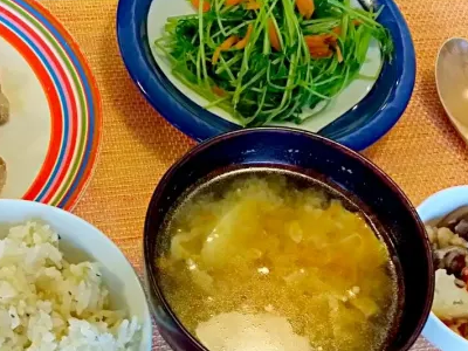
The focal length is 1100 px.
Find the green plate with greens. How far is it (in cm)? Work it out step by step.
Position in the image: (263, 36)
Edges: (121, 1), (413, 74)
Apparent size = √((413 - 121)² + (74 - 1)²) = 301 px
True size ≈ 15.8 cm
Distance from the camera = focal length · true size / apparent size = 1100 · 15.8 / 301 = 57.7 cm
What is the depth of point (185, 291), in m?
0.47
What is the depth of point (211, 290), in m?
0.47
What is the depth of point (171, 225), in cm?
48.1
